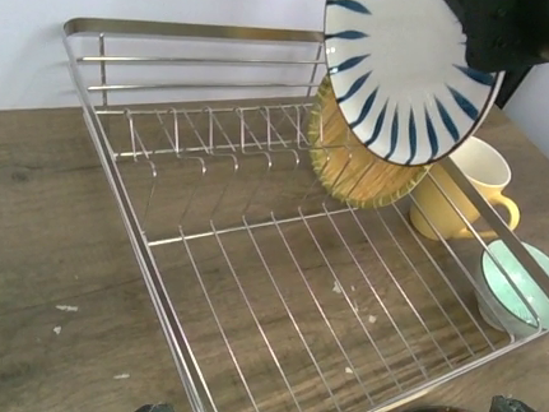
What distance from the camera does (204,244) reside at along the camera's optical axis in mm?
472

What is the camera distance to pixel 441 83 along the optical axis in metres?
0.370

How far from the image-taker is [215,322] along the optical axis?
1.372ft

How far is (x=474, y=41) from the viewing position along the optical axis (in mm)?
276

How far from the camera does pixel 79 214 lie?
1.503 ft

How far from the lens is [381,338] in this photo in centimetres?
44.8

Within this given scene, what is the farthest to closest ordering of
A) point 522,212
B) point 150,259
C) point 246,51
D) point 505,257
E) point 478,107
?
point 522,212, point 246,51, point 505,257, point 478,107, point 150,259

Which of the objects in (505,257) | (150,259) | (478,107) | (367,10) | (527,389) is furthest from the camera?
(505,257)

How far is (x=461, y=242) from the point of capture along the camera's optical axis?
0.569 metres

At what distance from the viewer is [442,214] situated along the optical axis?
20.68 inches

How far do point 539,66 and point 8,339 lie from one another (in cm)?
85.6

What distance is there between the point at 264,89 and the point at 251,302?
1.001ft

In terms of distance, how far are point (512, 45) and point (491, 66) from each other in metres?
0.016

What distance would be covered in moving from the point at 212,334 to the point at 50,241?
155 mm

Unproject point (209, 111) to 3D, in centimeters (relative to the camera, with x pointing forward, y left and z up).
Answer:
(58.9, 7.2, 10.6)

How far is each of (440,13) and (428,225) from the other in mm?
250

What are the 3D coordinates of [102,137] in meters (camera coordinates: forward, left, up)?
(0.378, 0.122, 0.048)

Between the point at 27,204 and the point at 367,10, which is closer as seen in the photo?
the point at 367,10

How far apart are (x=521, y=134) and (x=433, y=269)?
1.342ft

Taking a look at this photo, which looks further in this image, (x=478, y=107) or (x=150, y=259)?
(x=478, y=107)

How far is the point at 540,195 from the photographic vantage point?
27.13 inches

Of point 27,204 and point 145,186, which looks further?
point 145,186

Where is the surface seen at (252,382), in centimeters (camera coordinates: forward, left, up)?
(38.8, 1.7, -13.9)
